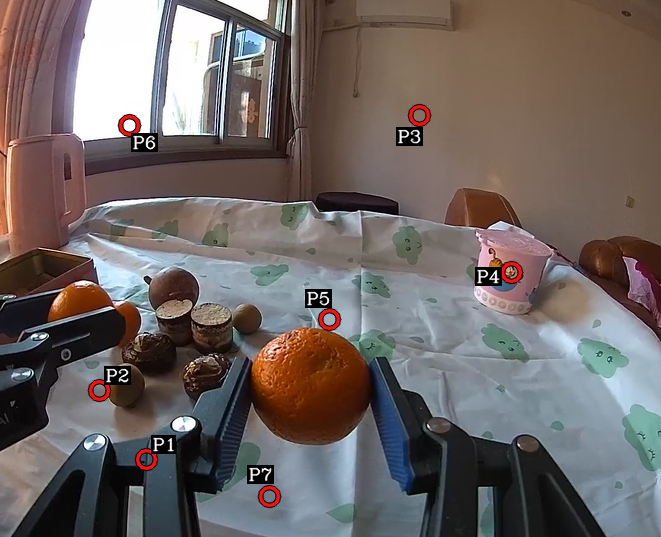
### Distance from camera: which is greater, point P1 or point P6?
That's point P6.

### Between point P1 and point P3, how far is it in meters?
Roughly 2.604 meters in a straight line.

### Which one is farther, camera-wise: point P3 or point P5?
Point P3 sits farther back.

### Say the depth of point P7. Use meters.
I'd estimate 0.119 meters.

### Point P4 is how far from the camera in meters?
0.319 meters from the camera.

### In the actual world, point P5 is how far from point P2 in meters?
I get 0.207 meters.

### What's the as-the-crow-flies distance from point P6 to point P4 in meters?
I get 1.654 meters.

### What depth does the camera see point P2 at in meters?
0.159 meters, roughly.

